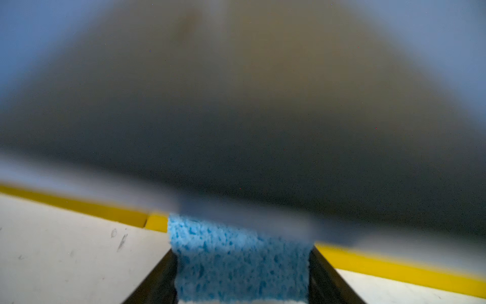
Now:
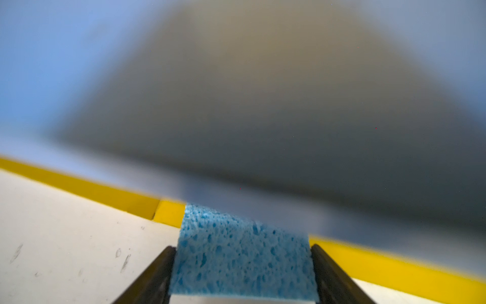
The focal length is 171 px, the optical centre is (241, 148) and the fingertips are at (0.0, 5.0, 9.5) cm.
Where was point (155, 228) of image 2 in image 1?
[148, 235]
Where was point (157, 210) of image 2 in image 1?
[148, 218]
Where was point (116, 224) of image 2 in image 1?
[108, 231]
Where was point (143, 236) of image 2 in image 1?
[137, 243]
